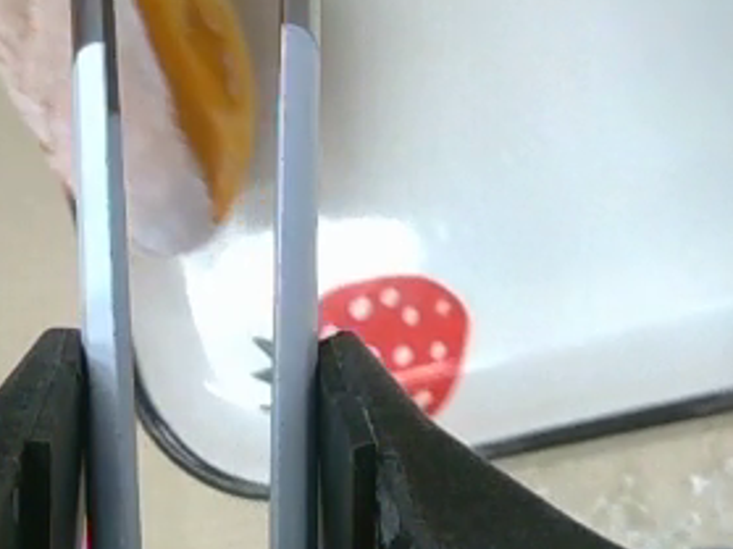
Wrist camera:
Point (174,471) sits 0.35 meters from the camera.
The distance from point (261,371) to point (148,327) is 0.04 meters.
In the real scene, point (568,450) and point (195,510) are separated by 0.11 meters, point to point.
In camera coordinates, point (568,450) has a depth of 0.31 meters.
